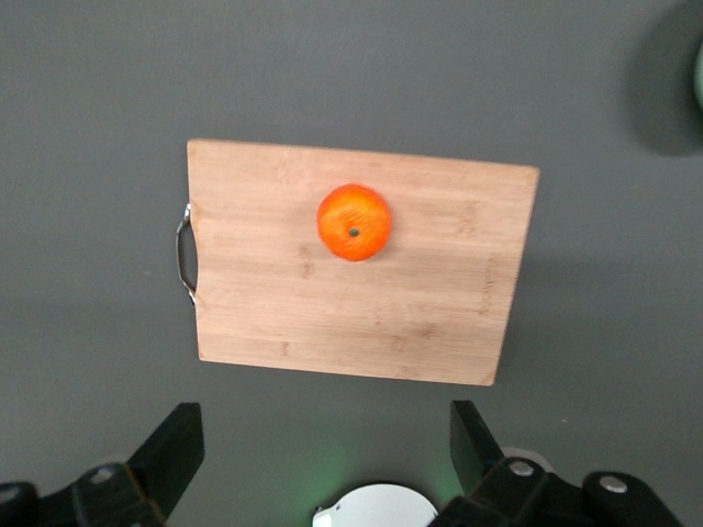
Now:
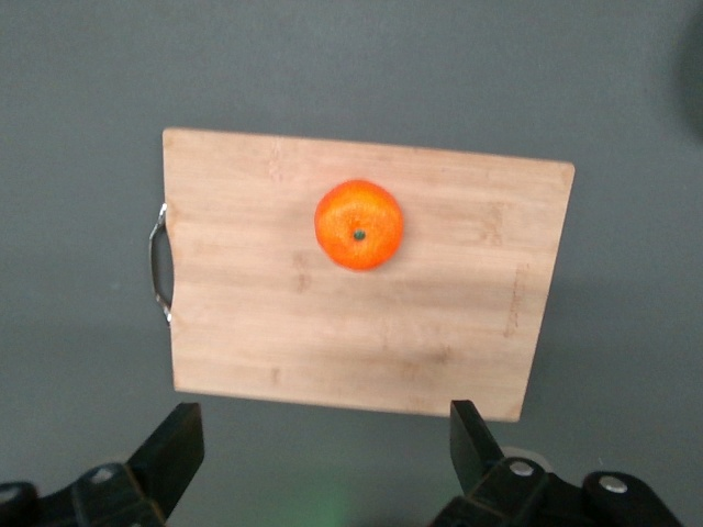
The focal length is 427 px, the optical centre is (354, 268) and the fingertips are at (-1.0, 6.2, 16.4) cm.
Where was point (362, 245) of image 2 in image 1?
[356, 240]
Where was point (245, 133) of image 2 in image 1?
[257, 144]
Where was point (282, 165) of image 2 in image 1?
[289, 170]
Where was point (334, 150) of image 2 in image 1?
[333, 158]
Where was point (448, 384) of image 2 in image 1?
[432, 354]
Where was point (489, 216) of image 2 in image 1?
[465, 213]
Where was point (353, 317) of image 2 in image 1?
[350, 299]
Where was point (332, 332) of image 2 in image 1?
[332, 310]
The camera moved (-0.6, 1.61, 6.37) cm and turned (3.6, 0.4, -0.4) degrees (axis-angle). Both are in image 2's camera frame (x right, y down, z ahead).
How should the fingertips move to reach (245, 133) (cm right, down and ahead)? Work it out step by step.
In image 1: (257, 144)
Lens distortion: small
Corrected for the turn = (257, 144) rotated by (-3.6, -0.4, 0.4) degrees = (256, 172)
Disparity in y = 172 − 133 = 39 px
Pixels from centre = 172 − 268 = -96 px
Depth = (focal length × move down − pixels from centre × move ahead) ÷ disparity = (427 × 1.61 − (-96) × 6.37) ÷ 39 = (687.47 − (-611.52)) ÷ 39 = 1298.99 ÷ 39 = 33.3 cm
Right of the camera = (x − centre x) × depth ÷ focal length = (245 − 354) × 33.3 ÷ 427 = -8.5 cm
Down from the camera = (y − centre y) × depth ÷ focal length = (133 − 268) × 33.3 ÷ 427 = -10.5 cm
From the fingertips = (right, down, depth) − fingertips = (-8.5, -10.5, 33.3) − (-1.0, 6.2, 16.4) = (-7.5, -16.7, 16.9) cm
Would closing now pinch that exact spot? no
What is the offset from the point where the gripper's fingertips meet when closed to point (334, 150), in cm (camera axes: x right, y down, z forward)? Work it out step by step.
In image 1: (333, 158)
Lens distortion: small
Corrected for the turn = (333, 158) rotated by (-3.6, -0.4, 0.4) degrees = (331, 186)
Disparity in y = 186 − 150 = 36 px
Pixels from centre = 186 − 268 = -82 px
Depth = (focal length × move down − pixels from centre × move ahead) ÷ disparity = (427 × 1.61 − (-82) × 6.37) ÷ 36 = (687.47 − (-522.34)) ÷ 36 = 1209.81 ÷ 36 = 33.6 cm
Right of the camera = (x − centre x) × depth ÷ focal length = (334 − 354) × 33.6 ÷ 427 = -1.6 cm
Down from the camera = (y − centre y) × depth ÷ focal length = (150 − 268) × 33.6 ÷ 427 = -9.3 cm
From the fingertips = (right, down, depth) − fingertips = (-1.6, -9.3, 33.6) − (-1.0, 6.2, 16.4) = (-0.6, -15.5, 17.2) cm
Would closing now pinch that exact spot? no
